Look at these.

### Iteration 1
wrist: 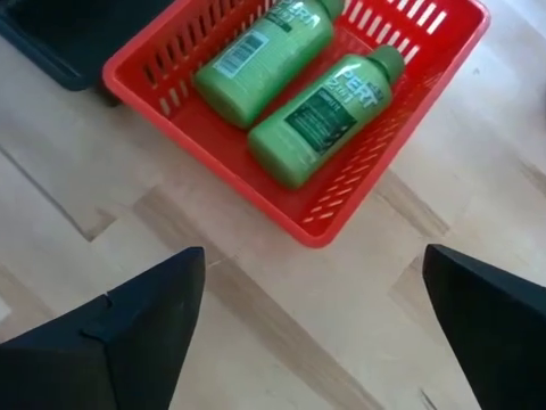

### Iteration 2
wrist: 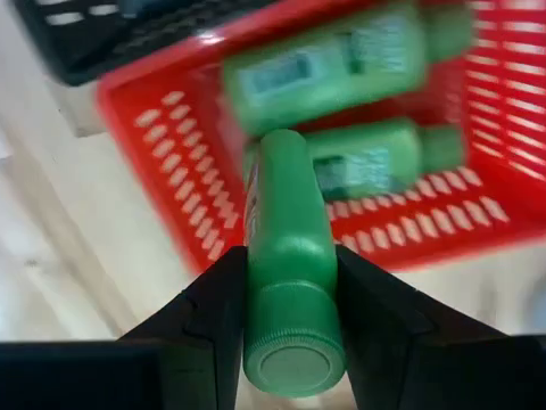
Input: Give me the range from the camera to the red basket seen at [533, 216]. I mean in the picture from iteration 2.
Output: roughly 15.3cm
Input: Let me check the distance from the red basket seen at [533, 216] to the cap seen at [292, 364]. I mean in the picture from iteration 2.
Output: roughly 12.8cm
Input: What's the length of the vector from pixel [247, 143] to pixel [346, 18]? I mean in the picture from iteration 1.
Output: roughly 10.6cm
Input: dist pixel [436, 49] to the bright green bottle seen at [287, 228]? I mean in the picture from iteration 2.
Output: roughly 10.2cm
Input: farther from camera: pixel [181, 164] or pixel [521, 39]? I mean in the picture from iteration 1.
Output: pixel [521, 39]
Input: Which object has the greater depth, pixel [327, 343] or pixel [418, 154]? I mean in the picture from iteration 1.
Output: pixel [418, 154]
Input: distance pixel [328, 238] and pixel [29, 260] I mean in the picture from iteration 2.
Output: roughly 23.2cm
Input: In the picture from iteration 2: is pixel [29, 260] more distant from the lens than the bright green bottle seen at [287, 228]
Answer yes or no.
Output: yes
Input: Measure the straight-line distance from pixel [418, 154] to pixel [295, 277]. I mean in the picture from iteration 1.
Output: roughly 10.6cm
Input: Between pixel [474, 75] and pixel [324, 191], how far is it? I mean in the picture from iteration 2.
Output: roughly 8.2cm
